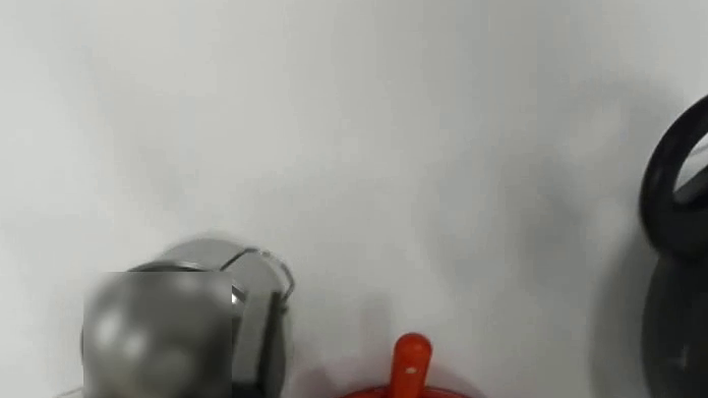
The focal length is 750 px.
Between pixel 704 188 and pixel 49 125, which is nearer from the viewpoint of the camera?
pixel 704 188

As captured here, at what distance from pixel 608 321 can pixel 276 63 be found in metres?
0.238

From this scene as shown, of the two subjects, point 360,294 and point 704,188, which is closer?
point 704,188

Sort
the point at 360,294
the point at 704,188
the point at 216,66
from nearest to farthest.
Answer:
the point at 704,188 → the point at 216,66 → the point at 360,294

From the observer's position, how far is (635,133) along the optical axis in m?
0.404

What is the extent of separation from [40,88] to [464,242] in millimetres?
241

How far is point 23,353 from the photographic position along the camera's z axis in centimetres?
42.7

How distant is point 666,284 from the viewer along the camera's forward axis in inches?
14.82

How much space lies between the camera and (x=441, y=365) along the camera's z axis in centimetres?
43.4

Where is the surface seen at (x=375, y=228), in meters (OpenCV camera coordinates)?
(0.012, 0.017, 0.413)

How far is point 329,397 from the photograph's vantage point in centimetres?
43.8

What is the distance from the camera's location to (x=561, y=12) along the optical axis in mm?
387

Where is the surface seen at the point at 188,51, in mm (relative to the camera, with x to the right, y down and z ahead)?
(-85, -76, 387)

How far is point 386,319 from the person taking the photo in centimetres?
42.6

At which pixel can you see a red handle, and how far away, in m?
[408, 378], 0.344 m

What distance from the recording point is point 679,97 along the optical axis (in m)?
0.400

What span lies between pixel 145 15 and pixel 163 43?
16mm

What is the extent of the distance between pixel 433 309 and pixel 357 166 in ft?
0.311
